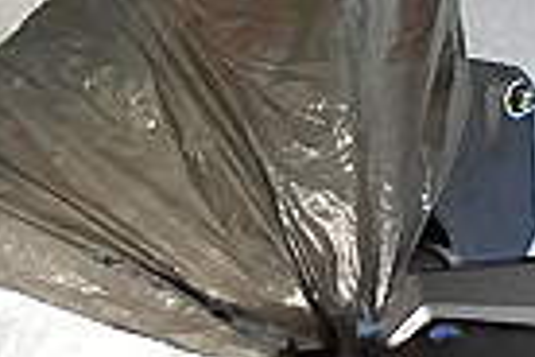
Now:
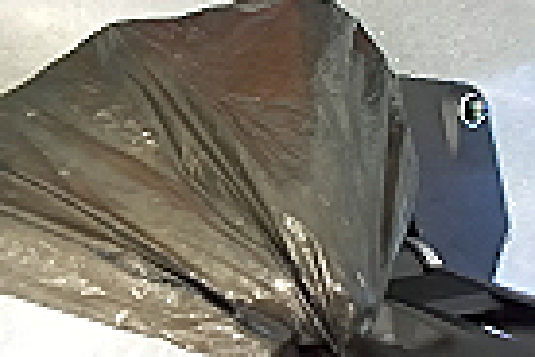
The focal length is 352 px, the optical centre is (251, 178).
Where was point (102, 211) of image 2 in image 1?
moved
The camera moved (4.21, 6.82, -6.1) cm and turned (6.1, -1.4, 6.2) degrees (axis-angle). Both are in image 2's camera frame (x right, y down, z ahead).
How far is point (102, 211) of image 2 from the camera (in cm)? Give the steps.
Same point in image 1: it moved, so can't triangulate
Depth by eye ≈ 14.8 cm
